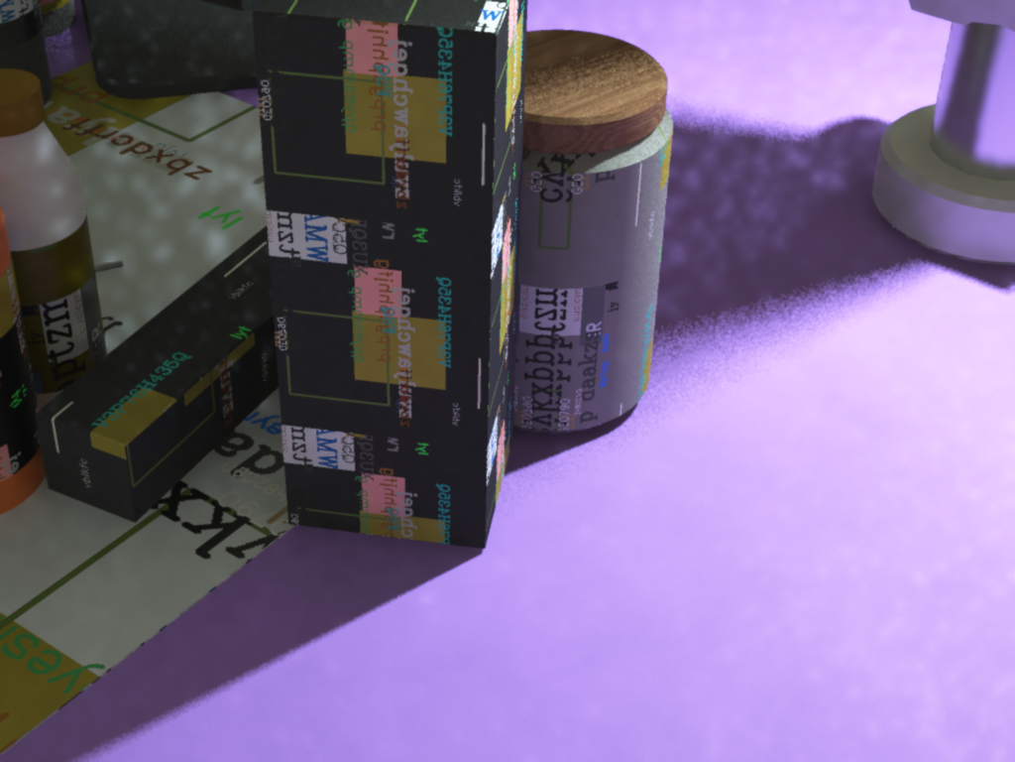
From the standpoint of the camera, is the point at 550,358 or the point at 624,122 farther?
the point at 550,358

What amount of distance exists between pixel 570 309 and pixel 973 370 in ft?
0.660

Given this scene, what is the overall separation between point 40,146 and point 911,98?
0.514 metres

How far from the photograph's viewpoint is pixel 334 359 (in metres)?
0.583

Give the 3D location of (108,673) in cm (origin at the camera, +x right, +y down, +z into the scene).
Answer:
(-13.7, 10.0, 57.2)

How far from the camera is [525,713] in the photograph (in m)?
0.562

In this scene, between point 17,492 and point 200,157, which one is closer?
point 17,492

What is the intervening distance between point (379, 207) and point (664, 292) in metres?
0.255

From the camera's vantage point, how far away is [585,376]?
661 mm

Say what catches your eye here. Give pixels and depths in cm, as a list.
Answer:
- box (394, 256): 55.4 cm

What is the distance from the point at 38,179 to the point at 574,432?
0.233 m

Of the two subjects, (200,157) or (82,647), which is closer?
(82,647)

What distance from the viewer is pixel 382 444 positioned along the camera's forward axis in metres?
0.603

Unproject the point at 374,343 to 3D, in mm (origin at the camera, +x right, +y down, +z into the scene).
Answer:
(-46, -13, 577)

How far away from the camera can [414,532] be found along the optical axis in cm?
62.6

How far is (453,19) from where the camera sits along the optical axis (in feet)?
1.668

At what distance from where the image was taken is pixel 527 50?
641 mm

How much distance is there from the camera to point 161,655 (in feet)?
1.901
